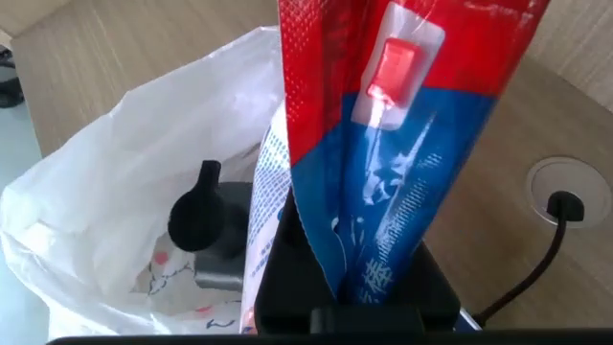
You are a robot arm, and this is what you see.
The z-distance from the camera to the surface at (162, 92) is 28cm.
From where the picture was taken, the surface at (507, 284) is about 23cm away.
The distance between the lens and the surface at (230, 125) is 29cm.
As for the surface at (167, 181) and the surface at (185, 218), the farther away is the surface at (167, 181).
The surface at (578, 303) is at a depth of 21cm.
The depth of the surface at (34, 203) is 22cm.
